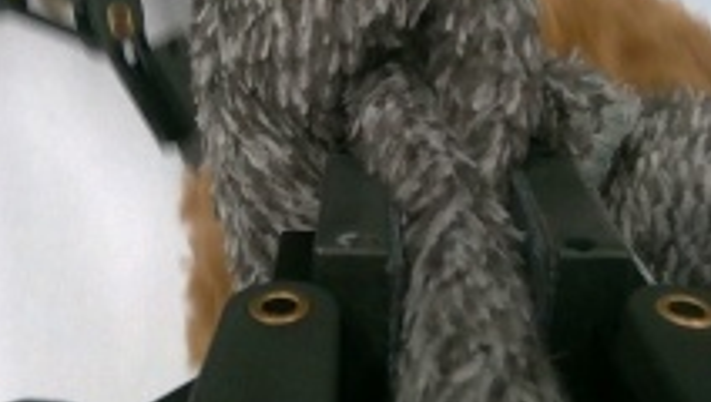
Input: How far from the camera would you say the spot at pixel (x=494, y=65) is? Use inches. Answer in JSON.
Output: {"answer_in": 3.7}
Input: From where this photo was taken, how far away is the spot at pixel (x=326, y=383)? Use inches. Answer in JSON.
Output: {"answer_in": 2.5}
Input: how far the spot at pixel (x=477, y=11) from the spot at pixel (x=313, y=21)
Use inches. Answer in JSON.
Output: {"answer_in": 0.8}
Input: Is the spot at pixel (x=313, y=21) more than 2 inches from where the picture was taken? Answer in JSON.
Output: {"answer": true}
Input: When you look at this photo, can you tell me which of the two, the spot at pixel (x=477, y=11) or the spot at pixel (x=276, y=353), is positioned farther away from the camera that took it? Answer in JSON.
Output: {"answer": "spot at pixel (x=477, y=11)"}
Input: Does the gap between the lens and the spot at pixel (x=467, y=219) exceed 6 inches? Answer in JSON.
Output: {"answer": false}
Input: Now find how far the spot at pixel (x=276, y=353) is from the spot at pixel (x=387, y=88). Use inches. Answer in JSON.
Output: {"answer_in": 1.7}
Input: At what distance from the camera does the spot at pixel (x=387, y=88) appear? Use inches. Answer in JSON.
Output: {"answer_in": 3.8}
